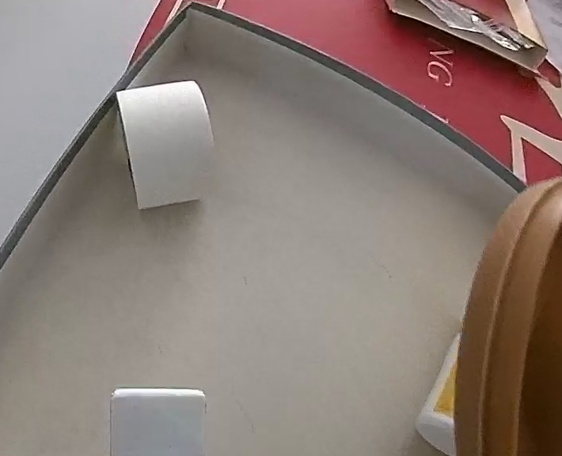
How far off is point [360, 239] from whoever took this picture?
219 mm
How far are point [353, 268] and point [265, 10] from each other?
163 mm
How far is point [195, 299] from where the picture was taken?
189 mm
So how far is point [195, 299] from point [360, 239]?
80 mm
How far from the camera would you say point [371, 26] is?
289 mm
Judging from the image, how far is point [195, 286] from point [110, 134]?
75 mm
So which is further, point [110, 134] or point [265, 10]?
Point [265, 10]
